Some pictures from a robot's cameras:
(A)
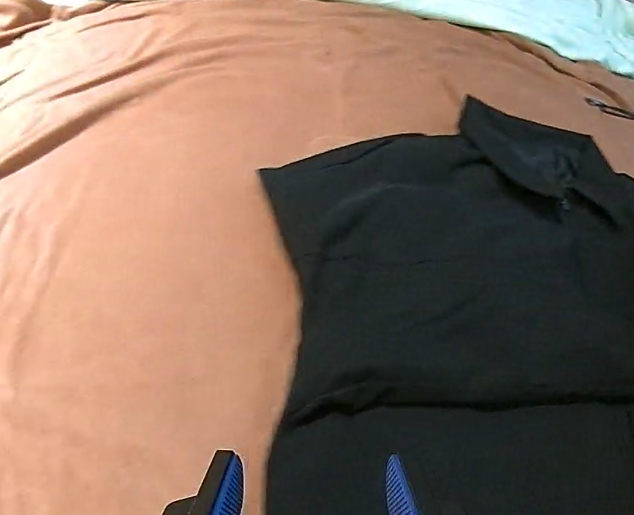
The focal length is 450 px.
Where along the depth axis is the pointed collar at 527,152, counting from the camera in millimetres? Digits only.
414

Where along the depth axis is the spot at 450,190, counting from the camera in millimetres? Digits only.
339

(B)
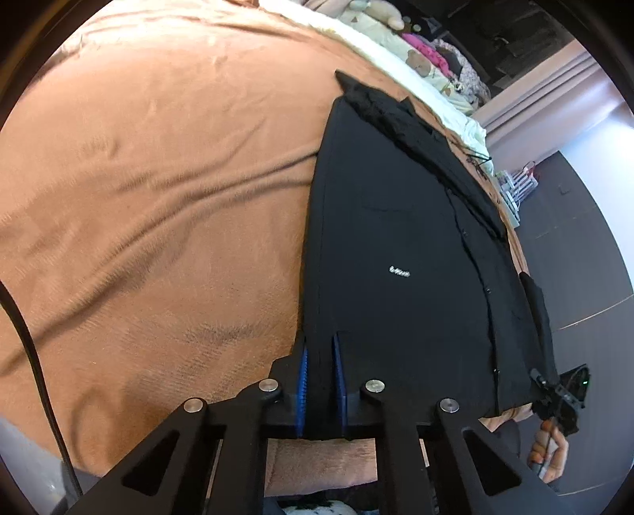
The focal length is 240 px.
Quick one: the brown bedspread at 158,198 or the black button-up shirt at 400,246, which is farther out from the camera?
black button-up shirt

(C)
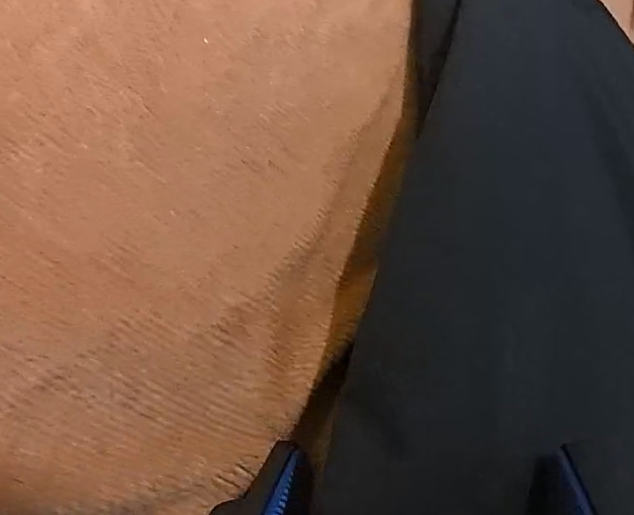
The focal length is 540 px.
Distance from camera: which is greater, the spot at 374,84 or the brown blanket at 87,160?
spot at 374,84

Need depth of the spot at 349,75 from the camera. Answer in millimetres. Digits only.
159

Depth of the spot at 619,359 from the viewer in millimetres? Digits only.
157

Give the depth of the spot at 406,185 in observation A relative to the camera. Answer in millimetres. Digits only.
338

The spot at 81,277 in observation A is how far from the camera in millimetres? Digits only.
267

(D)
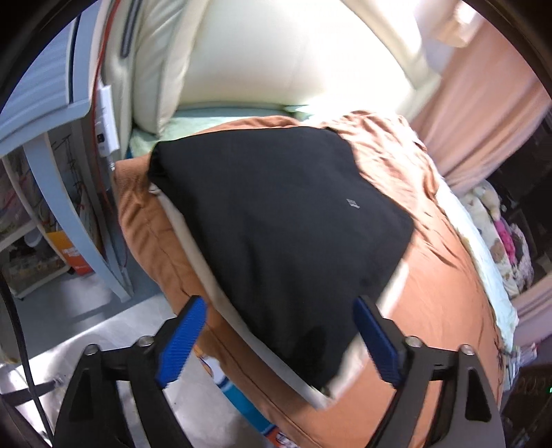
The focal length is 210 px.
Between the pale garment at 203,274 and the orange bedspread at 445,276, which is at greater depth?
orange bedspread

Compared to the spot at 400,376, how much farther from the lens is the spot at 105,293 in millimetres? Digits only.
422

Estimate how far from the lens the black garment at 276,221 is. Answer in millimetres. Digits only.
169

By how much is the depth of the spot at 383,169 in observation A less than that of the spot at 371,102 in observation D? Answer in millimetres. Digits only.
337

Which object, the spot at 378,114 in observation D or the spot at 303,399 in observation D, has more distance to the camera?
spot at 378,114 in observation D

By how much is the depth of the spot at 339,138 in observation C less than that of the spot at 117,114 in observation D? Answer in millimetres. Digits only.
52

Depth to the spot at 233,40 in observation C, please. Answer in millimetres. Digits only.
137

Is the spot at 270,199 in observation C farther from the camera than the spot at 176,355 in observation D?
Yes

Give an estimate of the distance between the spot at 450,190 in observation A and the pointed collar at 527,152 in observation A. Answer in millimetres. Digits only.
143

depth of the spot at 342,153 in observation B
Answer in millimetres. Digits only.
217

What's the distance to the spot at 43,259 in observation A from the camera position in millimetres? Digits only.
274

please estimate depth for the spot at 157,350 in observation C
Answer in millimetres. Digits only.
103

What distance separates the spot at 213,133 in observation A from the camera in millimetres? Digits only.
375

